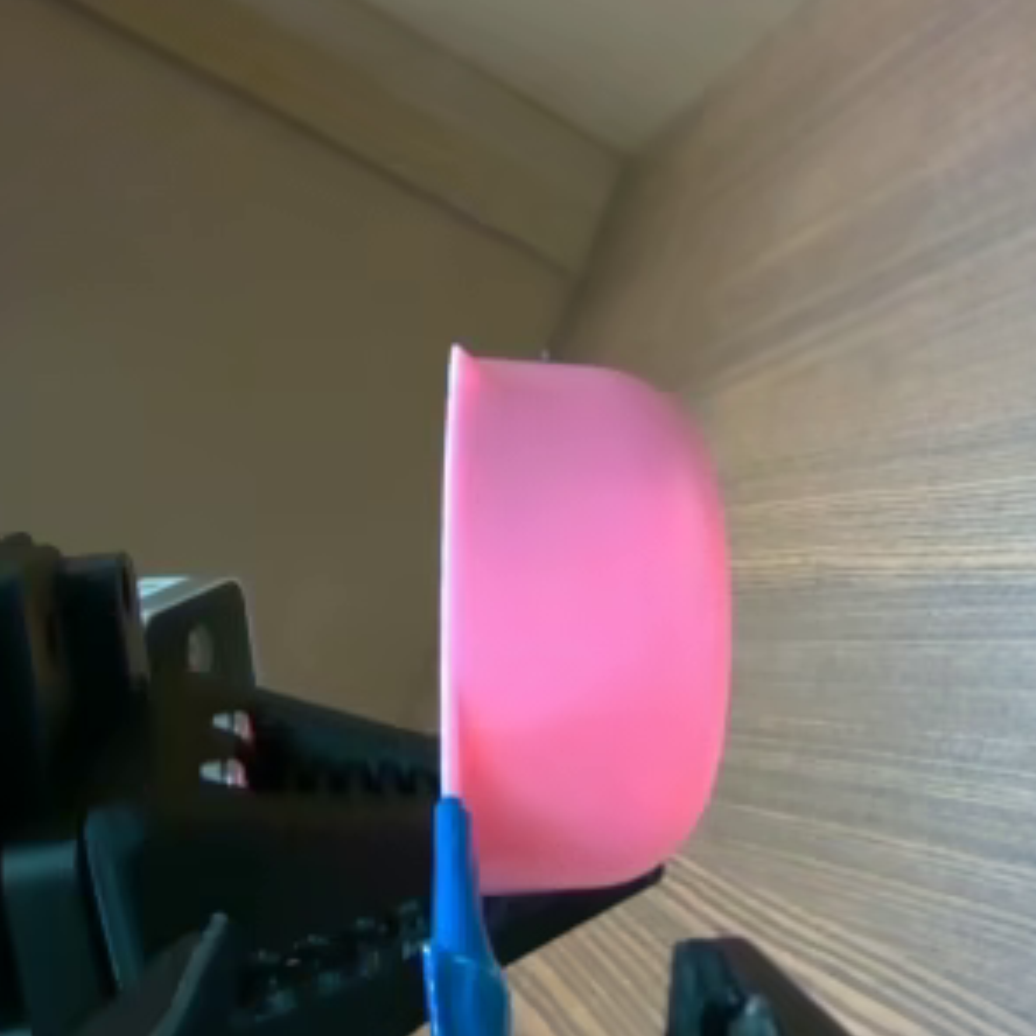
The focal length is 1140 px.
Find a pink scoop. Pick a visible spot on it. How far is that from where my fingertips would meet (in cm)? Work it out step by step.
Where the fingertips would meet: pixel (465, 989), depth ≈ 9.5 cm
Pink scoop: pixel (586, 537), depth ≈ 12.5 cm
Ahead = object depth − fingertip depth = 12.5 − 9.5 = 3.0 cm
Right of the fingertips ≈ 1.3 cm
Down from the fingertips ≈ -3.9 cm
Distance = √(ahead² + right² + down²) = √(3.0² + 1.3² + (-3.9)²) = 5.1 cm
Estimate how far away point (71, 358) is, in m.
0.794
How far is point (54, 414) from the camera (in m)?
0.790
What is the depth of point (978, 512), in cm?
37.3
